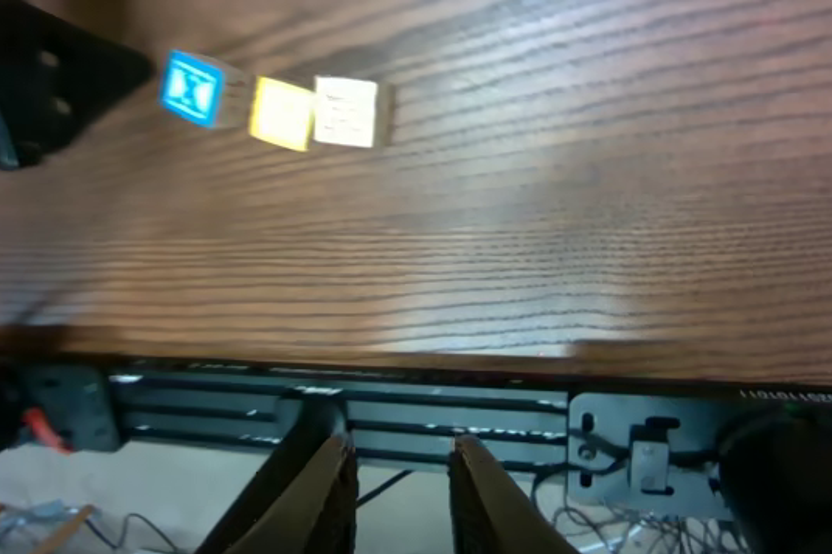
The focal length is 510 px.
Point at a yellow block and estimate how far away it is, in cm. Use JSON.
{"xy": [283, 101], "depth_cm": 24.9}
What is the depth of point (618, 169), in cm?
24.7
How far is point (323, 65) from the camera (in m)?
0.268
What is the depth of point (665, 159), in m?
0.240
